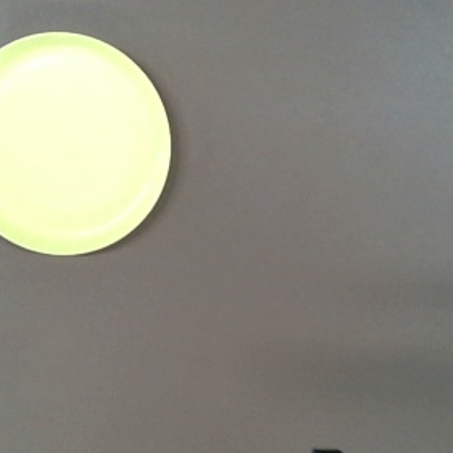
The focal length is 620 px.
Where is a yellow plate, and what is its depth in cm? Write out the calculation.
Location: (61, 141)
Edge pixels: (60, 32), (60, 254)
Size in pixels = 254 − 32 = 222 px
Actual size ≈ 18.6 cm
Distance = focal length × actual size ÷ size in pixels = 620 × 18.6 ÷ 222 = 51.9 cm
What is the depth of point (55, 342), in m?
0.565
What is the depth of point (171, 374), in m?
0.568
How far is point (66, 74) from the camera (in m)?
0.517
